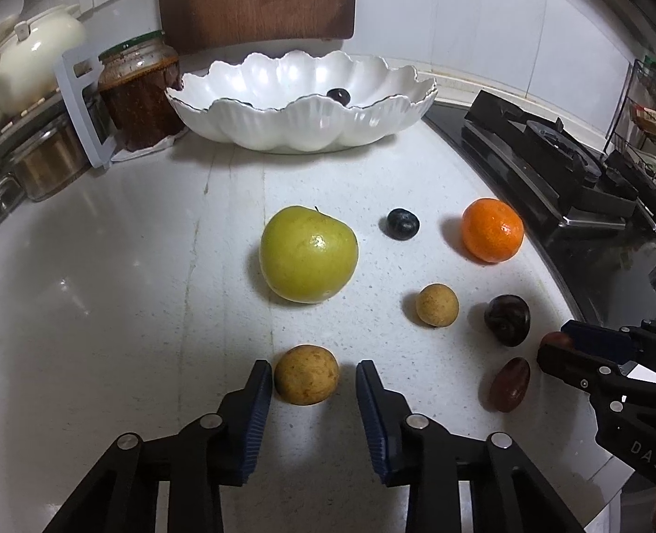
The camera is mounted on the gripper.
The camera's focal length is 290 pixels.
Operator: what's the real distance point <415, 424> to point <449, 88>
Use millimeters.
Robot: 540 mm
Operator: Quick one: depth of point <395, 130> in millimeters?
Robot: 232 mm
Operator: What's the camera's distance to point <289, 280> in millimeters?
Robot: 124 mm
